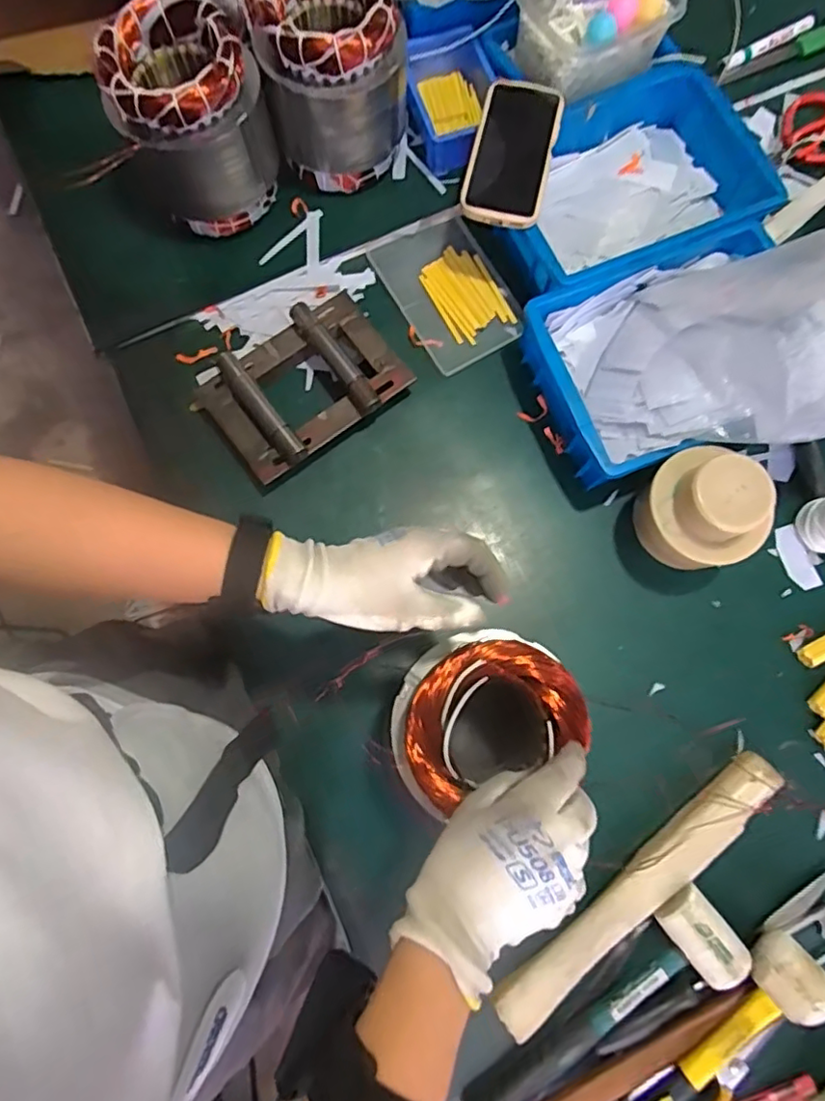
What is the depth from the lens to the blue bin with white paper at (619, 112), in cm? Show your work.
Opposite edges: (504, 245), (755, 138)
Physical span parallel to the image plane ≈ 30.5 cm
Span in the image = sqrt((755 - 504)^2 + (245 - 138)^2) = 273 px
Focal length ≈ 590 px
Distance from the camera = focal length * physical span / span in the image = 590 * 30.5 / 273 = 65.9 cm
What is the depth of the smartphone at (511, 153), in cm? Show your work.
Opposite edges: (528, 82), (493, 226)
Physical span parallel to the image plane ≈ 15.3 cm
Span in the image = sqrt((528 - 493)^2 + (226 - 82)^2) = 148 px
Distance from the camera = focal length * physical span / span in the image = 590 * 15.3 / 148 = 61.0 cm
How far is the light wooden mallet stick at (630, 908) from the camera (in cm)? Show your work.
Opposite edges: (501, 1022), (770, 764)
Physical span parallel to the image plane ≈ 34.7 cm
Span in the image = sqrt((770 - 501)^2 + (1022 - 764)^2) = 373 px
Distance from the camera = focal length * physical span / span in the image = 590 * 34.7 / 373 = 54.9 cm
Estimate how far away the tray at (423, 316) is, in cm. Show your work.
Opposite edges: (419, 221), (498, 350)
Physical span parallel to the image plane ≈ 17.5 cm
Span in the image = sqrt((498 - 419)^2 + (350 - 221)^2) = 151 px
Distance from the camera = focal length * physical span / span in the image = 590 * 17.5 / 151 = 68.4 cm
